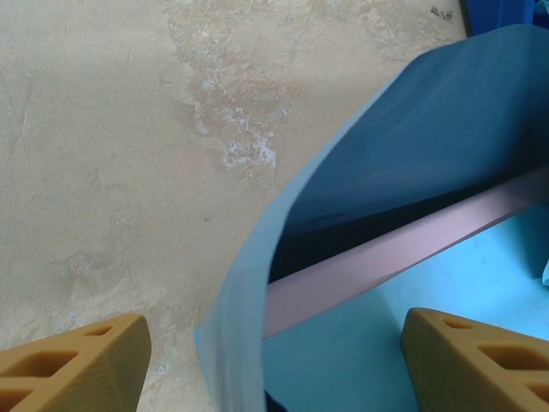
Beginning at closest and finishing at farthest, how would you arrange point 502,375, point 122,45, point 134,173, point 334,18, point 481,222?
point 502,375
point 481,222
point 134,173
point 122,45
point 334,18

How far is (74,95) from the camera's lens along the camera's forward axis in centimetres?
23.5

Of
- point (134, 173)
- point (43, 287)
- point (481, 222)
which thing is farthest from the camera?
point (134, 173)

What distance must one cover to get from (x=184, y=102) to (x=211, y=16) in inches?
3.52

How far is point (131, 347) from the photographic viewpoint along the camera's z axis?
0.084m

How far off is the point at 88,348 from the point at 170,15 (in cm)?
28.1

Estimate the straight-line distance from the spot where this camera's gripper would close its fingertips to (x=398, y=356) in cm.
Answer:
4.0

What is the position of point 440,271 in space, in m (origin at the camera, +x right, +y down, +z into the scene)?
(0.056, 0.023, 0.110)

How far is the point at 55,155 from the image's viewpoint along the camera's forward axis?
22.1cm

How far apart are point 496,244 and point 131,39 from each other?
0.277 m

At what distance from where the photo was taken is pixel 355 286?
0.098m

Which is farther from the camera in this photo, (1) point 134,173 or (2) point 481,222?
(1) point 134,173

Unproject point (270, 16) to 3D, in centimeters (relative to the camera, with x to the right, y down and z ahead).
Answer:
(0.0, -17.1, 30.3)

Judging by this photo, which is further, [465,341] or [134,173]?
[134,173]

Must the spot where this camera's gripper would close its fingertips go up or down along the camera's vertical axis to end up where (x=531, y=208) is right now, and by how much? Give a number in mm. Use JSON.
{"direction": "up", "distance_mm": 33}

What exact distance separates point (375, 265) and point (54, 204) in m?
0.205

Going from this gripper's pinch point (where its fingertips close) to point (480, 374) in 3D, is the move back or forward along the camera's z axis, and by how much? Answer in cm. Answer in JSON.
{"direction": "back", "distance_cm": 3.3}

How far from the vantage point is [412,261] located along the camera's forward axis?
0.341 feet

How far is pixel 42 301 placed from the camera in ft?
0.644

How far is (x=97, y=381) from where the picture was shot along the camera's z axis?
0.225 ft

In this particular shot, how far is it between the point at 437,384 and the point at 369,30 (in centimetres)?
33.9

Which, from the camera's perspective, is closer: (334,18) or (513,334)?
(513,334)

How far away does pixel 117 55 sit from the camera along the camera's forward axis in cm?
25.3

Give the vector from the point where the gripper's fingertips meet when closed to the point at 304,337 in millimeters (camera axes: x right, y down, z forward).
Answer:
(9, 4, 3)

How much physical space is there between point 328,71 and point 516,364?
27.9cm

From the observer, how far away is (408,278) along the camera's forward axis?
107 mm

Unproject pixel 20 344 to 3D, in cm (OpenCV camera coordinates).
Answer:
(-14.2, 8.0, 18.8)
